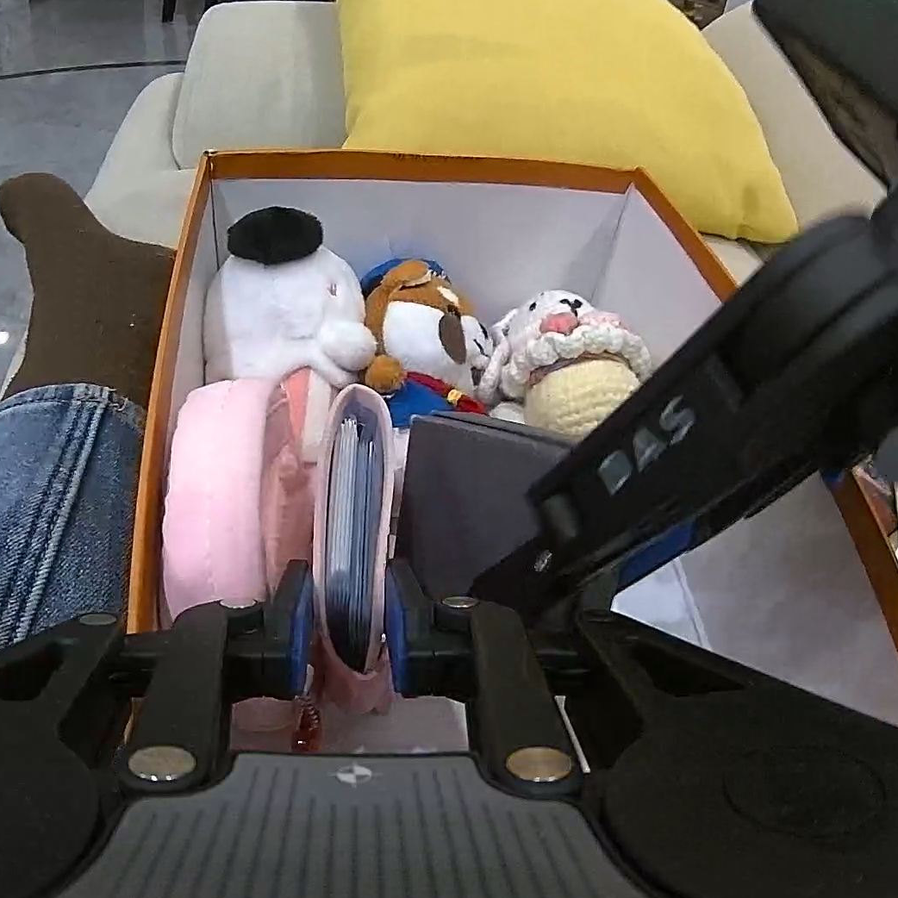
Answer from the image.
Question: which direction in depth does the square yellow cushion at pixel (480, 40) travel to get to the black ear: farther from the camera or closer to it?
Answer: Closer.

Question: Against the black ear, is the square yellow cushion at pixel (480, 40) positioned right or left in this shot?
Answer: Right.

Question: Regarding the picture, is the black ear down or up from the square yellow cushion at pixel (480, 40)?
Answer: Down.

